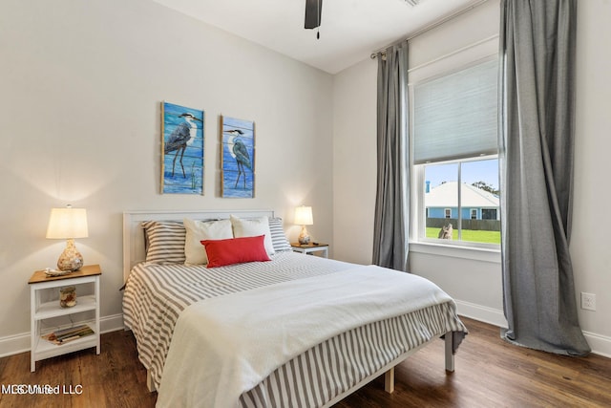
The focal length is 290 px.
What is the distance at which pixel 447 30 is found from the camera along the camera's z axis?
3.03m

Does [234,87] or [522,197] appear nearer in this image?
[522,197]

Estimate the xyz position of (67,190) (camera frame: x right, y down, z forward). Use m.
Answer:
(-1.97, -0.11, 2.38)

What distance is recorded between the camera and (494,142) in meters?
2.72

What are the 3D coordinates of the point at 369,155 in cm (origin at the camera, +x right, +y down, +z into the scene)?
(85, -64, 382)

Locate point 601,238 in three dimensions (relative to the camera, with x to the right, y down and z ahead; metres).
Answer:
(2.20, 0.26, 2.15)

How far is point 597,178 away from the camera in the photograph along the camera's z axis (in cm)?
216

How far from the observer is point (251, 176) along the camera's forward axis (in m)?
3.46

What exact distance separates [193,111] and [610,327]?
3.98 metres

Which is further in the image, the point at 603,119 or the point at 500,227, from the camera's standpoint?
the point at 500,227

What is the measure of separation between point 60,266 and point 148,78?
1.79 meters

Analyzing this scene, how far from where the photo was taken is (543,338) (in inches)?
89.0

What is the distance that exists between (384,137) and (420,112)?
48 cm

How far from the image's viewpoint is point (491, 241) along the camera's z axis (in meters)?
2.79

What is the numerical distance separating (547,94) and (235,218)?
2915mm

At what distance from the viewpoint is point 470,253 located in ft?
9.37

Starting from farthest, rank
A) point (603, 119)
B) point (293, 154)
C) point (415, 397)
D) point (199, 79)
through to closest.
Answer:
point (293, 154) → point (199, 79) → point (603, 119) → point (415, 397)

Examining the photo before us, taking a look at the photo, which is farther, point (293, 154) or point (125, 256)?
point (293, 154)

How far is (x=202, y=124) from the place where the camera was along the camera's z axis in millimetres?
3068

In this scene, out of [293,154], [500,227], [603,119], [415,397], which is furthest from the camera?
[293,154]

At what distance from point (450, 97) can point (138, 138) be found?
3.14 metres

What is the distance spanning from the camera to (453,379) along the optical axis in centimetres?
186

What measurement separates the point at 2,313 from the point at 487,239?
13.6 feet
